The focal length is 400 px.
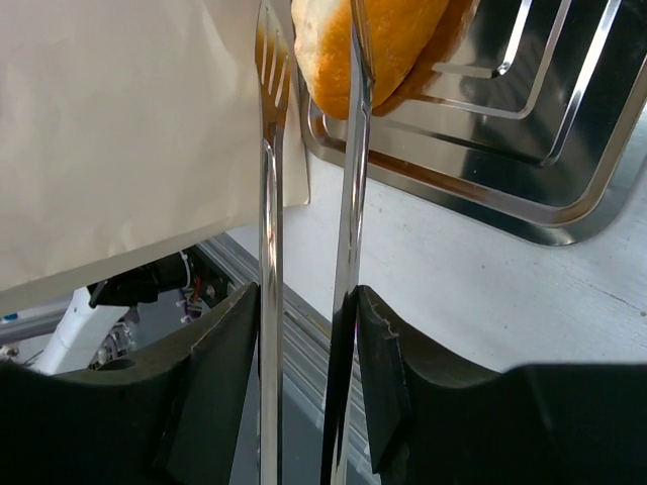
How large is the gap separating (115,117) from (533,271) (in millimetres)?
284

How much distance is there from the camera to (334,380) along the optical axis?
13.3 centimetres

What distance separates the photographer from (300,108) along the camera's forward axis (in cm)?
36.1

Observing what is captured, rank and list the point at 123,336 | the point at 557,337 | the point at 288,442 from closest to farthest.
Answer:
the point at 557,337, the point at 288,442, the point at 123,336

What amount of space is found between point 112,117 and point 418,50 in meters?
0.205

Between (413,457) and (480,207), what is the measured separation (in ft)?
0.727

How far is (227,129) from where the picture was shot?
1.022 feet

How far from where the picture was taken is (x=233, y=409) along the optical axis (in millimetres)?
108

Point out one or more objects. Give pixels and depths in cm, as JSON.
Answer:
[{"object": "roll", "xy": [384, 40], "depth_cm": 24.9}]

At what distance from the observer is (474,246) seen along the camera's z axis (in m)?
0.275

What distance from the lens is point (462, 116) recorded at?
263 millimetres

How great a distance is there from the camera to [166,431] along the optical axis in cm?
6.3

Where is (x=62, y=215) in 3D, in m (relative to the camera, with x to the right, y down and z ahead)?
(-0.167, -0.021, 0.250)

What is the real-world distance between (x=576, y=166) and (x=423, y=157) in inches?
3.96

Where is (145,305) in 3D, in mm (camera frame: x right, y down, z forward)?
(-385, 123, 848)

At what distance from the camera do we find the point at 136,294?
0.541 m

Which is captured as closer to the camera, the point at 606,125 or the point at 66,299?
the point at 606,125

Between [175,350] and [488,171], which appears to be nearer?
[175,350]
